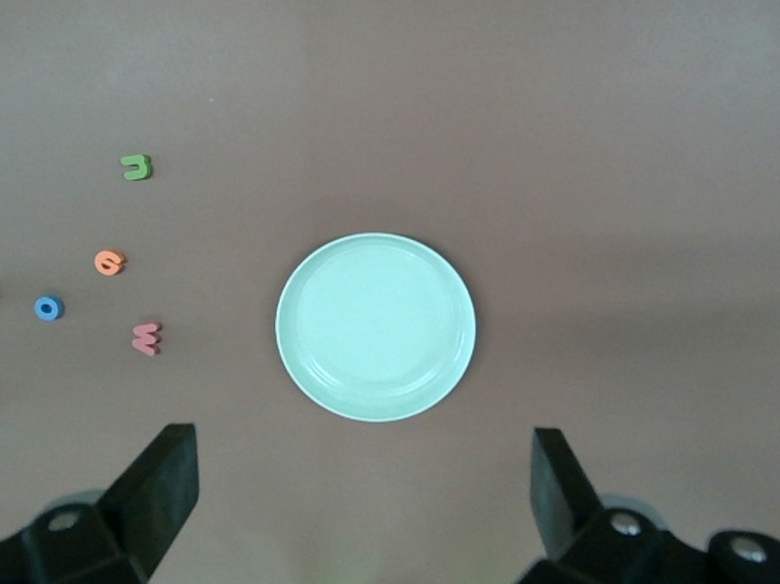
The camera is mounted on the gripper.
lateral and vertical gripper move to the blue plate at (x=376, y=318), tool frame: 17 mm left / 75 mm down
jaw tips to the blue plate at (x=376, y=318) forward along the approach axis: 413 mm
